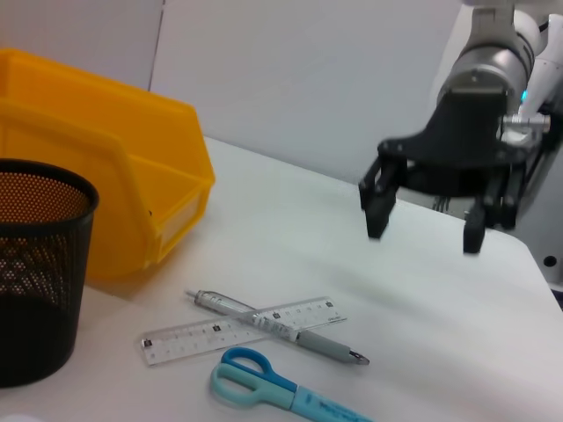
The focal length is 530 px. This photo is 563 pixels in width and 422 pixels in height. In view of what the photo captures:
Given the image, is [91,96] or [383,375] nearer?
[383,375]

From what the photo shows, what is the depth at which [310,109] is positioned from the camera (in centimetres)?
78.6

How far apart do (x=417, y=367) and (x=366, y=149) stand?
0.432 meters

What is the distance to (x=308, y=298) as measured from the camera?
46.9 cm

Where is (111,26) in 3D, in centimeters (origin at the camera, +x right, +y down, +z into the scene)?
(-19.9, -22.7, 65.6)

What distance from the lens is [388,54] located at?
2.429 ft

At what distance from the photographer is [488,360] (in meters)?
0.456

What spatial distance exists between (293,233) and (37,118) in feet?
0.975

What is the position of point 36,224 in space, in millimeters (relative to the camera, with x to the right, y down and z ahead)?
(-115, 6, 261)

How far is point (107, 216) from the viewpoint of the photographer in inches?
14.95

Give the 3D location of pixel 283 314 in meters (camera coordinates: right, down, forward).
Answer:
(0.007, 0.079, 0.415)

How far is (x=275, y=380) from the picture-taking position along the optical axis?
0.351 m

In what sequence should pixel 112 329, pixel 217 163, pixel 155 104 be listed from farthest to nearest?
pixel 217 163, pixel 155 104, pixel 112 329

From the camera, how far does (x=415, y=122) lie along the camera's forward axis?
76.6 centimetres

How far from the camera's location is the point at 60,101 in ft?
1.606

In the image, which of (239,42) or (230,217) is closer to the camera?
(230,217)

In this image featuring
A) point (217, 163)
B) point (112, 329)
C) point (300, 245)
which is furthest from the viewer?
point (217, 163)

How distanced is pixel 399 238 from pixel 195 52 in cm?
40.1

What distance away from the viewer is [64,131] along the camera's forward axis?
1.186ft

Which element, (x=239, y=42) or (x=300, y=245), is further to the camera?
(x=239, y=42)

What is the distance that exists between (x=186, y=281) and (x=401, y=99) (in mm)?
457

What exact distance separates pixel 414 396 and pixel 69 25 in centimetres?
49.5

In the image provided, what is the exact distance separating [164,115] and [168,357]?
0.222 metres
